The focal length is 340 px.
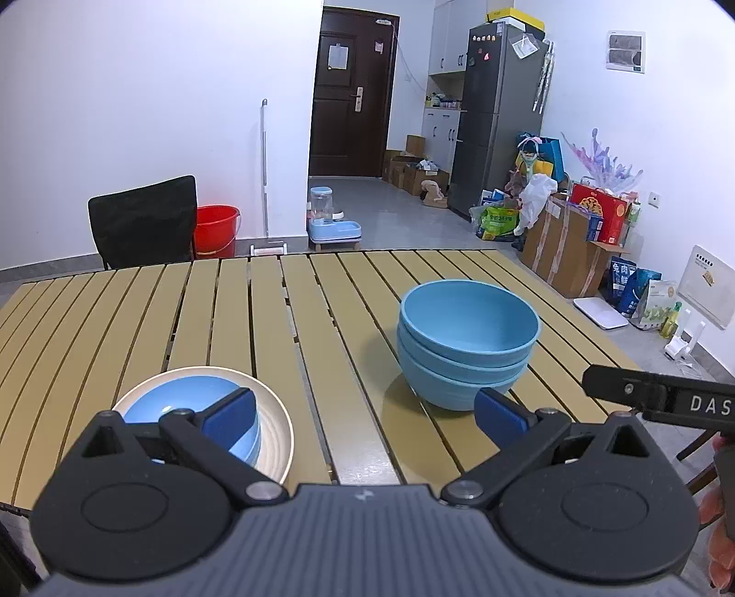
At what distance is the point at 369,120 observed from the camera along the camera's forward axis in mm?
3609

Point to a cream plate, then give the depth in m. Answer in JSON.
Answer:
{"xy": [278, 429], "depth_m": 0.294}

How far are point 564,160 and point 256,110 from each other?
2.13 metres

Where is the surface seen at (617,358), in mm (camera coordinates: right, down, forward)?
(409, 83, 455)

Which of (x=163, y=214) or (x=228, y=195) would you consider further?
(x=228, y=195)

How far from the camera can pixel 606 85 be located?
5.269 ft

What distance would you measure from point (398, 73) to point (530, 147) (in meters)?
2.18

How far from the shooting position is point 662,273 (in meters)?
1.53

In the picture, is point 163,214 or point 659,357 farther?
point 659,357

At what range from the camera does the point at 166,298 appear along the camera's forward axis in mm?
488

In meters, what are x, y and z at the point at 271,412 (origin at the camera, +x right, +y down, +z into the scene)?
(-0.095, 0.100, 0.309)

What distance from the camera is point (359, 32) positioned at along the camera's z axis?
298.4 cm

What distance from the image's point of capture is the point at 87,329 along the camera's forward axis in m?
0.39

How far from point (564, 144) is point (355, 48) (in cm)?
259.9

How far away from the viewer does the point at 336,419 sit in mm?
333

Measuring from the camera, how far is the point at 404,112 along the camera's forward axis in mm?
3654

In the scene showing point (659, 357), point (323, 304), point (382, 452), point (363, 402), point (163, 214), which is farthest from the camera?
point (659, 357)

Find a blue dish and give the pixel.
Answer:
(183, 404)

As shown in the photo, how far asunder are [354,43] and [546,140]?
2.51 m
